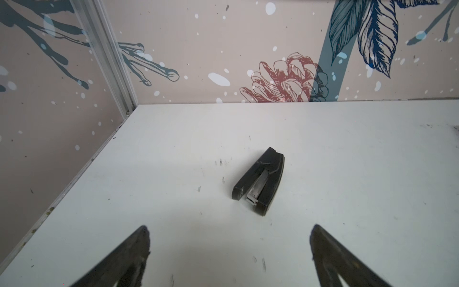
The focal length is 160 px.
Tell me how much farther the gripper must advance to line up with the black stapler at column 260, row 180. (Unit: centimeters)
12.1 cm.
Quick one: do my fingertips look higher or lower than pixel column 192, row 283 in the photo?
In the photo, the fingertips appear higher than pixel column 192, row 283.
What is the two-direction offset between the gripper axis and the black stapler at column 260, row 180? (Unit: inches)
It's 1.9 in right and 2.6 in down.
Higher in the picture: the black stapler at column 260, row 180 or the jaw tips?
In the picture, the black stapler at column 260, row 180 appears higher than the jaw tips.
